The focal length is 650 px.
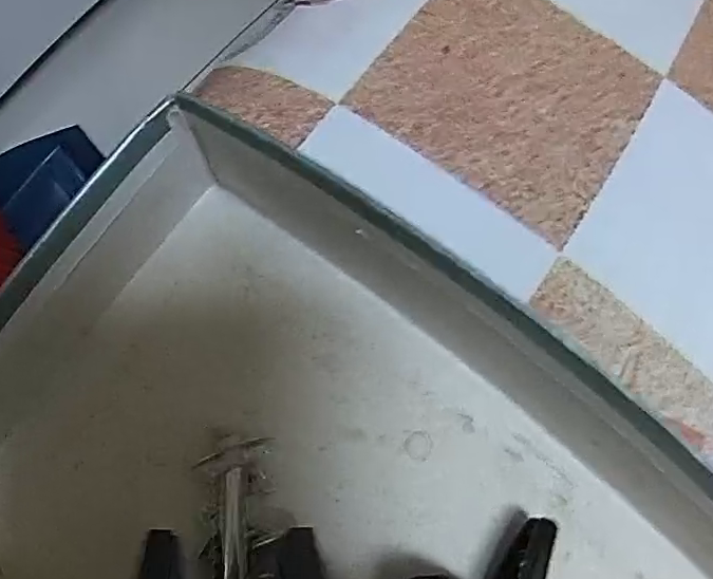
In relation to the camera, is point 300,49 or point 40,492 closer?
point 40,492

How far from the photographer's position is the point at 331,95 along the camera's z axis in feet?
0.517

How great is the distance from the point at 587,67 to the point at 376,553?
0.132 meters

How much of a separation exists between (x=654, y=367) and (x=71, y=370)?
13.3 cm

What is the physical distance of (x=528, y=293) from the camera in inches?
5.59

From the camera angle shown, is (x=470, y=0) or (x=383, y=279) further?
(x=470, y=0)

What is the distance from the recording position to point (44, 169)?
77.6 centimetres

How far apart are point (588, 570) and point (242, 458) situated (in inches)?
3.06

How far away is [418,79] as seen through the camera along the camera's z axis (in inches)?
6.24

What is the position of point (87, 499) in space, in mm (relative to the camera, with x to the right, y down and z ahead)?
(-58, 45, 127)

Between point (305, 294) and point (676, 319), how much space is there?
3.42 inches

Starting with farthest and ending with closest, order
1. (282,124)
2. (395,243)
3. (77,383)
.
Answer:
(282,124) > (77,383) > (395,243)

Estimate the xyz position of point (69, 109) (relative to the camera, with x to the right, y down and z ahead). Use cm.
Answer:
(-38.6, -26.4, 82.3)

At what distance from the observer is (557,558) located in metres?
0.122

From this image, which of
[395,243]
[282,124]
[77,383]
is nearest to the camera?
[395,243]

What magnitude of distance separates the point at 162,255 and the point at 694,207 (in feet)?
0.430

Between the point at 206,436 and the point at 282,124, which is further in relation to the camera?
the point at 282,124

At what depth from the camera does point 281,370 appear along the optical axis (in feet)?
0.445

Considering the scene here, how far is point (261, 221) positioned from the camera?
14.6 cm

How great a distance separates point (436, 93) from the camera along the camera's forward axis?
0.157 metres

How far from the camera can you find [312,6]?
0.173 meters

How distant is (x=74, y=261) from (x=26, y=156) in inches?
30.66

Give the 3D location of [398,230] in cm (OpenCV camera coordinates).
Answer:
(0.7, -1.0, 11.0)
